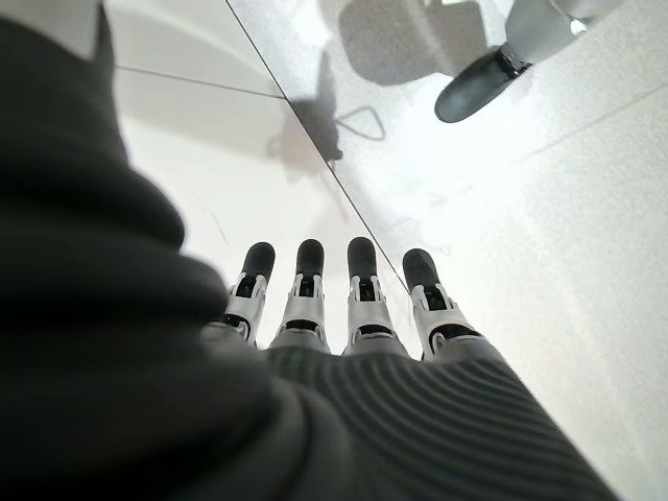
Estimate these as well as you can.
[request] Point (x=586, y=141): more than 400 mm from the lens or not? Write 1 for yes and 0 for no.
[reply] 1
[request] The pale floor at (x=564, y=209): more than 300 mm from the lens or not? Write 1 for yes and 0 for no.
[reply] 1
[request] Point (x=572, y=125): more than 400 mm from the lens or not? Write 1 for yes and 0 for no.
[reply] 1
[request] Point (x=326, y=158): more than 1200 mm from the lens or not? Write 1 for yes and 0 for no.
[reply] 0
